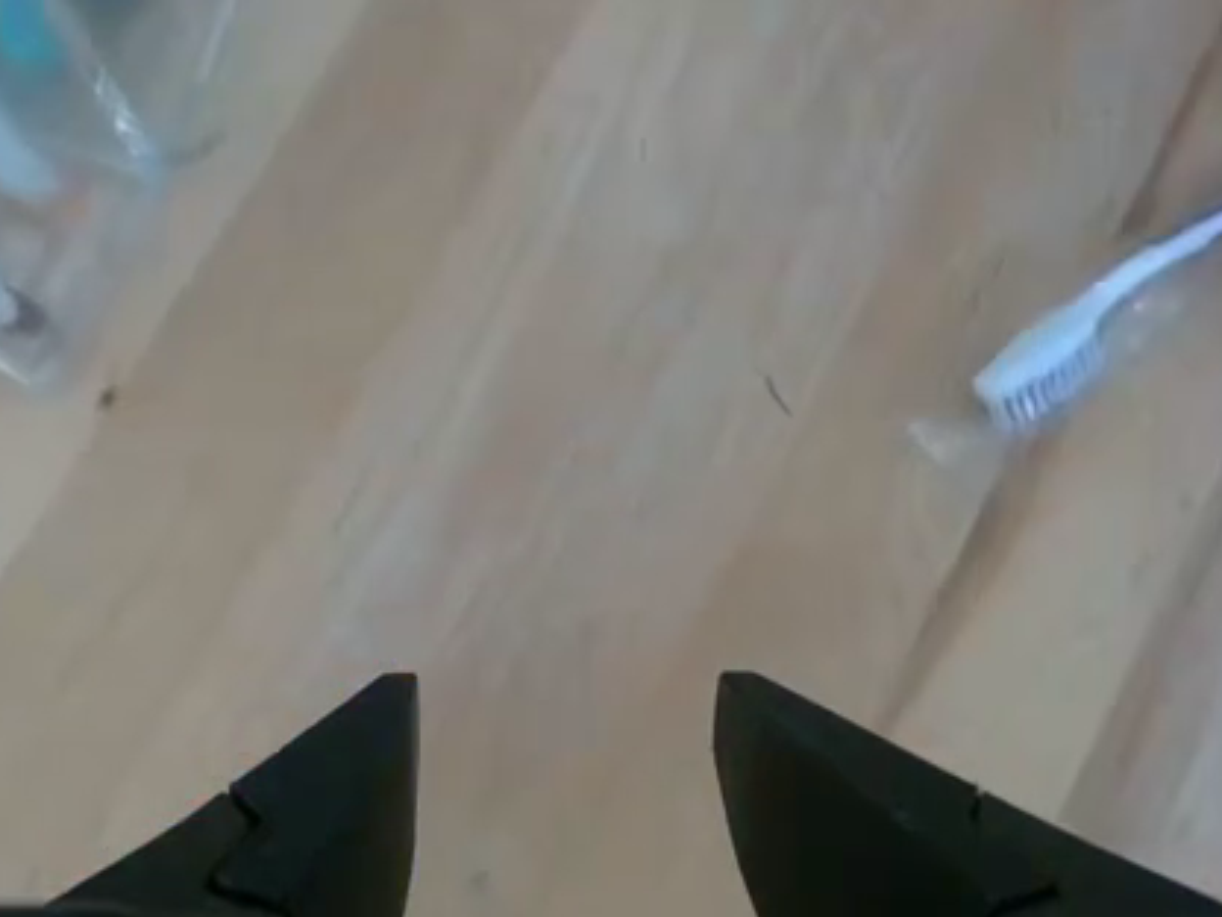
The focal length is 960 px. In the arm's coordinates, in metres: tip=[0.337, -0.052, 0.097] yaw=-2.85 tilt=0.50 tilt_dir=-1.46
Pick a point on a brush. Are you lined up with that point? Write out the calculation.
Brush: pixel (1044, 371)
Spot straight below the gripper: (478, 689)
Offset right in the picture ≈ 0.125 m
Offset up in the picture ≈ 0.070 m
Picture right, in the arm's axes = (cos(yaw), sin(yaw)) = (cos(-2.85), sin(-2.85)) = (-0.958, -0.287)
Picture up, in the arm's axes = (-sin(yaw), cos(yaw)) = (0.287, -0.958)
Move = offset right * picture right + offset up * picture up = 0.125 * (-0.958, -0.287) + 0.070 * (0.287, -0.958) = (-0.100, -0.103) m
Goal = tip + move = (0.337, -0.052) + (-0.100, -0.103) = (0.237, -0.155) m
Length of the move = sqrt((-0.100)^2 + (-0.103)^2) = 0.144 m
Lined up (within 0.02 m)? 0.144 >= 0.02, so no
